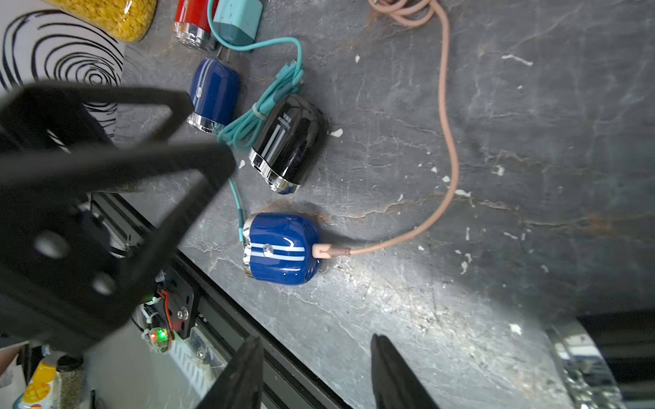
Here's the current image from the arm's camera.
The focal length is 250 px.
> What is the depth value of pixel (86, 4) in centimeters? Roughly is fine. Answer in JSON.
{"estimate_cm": 31}
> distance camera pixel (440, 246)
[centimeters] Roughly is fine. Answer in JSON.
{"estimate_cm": 16}
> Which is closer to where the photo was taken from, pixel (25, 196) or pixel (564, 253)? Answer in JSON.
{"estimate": "pixel (25, 196)"}
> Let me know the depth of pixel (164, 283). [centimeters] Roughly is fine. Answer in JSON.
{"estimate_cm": 32}
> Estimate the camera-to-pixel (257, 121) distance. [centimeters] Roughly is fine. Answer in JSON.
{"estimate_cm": 24}
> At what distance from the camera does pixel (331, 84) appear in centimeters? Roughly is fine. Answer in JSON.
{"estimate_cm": 21}
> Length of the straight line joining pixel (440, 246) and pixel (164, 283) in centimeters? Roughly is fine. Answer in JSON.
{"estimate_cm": 34}
